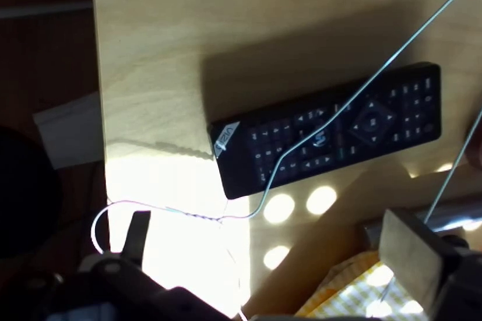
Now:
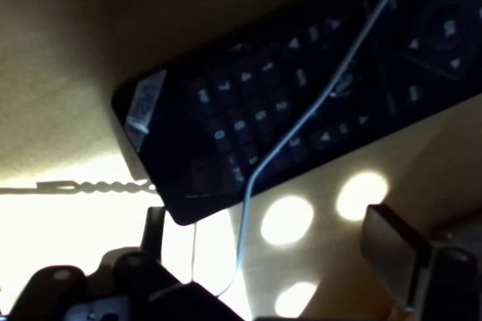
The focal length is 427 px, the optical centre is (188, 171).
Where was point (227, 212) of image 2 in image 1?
[248, 198]
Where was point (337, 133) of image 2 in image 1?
[314, 163]
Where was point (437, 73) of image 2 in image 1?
[365, 142]
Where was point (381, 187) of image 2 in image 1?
[333, 197]
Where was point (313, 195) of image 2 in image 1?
[295, 195]
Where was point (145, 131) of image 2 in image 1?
[223, 149]
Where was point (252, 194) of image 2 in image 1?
[269, 187]
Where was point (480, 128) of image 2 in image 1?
[388, 171]
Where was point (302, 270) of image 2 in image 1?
[282, 238]
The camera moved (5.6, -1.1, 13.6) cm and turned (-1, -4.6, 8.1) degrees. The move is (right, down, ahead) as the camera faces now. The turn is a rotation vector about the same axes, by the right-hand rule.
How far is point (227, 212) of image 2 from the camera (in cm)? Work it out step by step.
Same point in image 1: (248, 198)
Lens distortion: small
Without the rotation = (248, 198) rotated by (1, 4.6, -8.1) degrees = (286, 180)
Shift in x = 286 − 227 = 59 px
Pixels from centre = 286 − 188 = 98 px
Depth = (focal length × move right − pixels from centre × move ahead) / shift = (427 × 5.6 − 98 × 13.6) / 59 = (2391.2 − 1332.8) / 59 = 1058.4 / 59 = 17.9 cm
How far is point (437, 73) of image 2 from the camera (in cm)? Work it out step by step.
Same point in image 1: (365, 142)
Lens distortion: small
Without the rotation = (365, 142) rotated by (1, 4.6, -8.1) degrees = (400, 105)
Shift in x = 400 − 437 = -37 px
Pixels from centre = 400 − 188 = 212 px
Depth = (focal length × move right − pixels from centre × move ahead) / shift = (427 × 5.6 − 212 × 13.6) / (-37) = (2391.2 − 2883.2) / (-37) = -492 / (-37) = 13.3 cm
